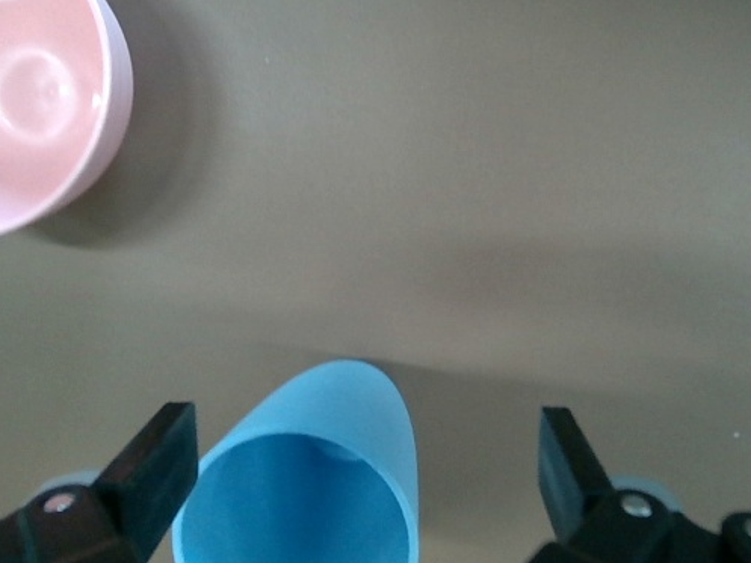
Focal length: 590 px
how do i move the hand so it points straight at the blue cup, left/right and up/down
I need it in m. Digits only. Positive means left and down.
0.036, 0.080
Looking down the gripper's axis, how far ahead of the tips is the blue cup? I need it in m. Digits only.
0.096
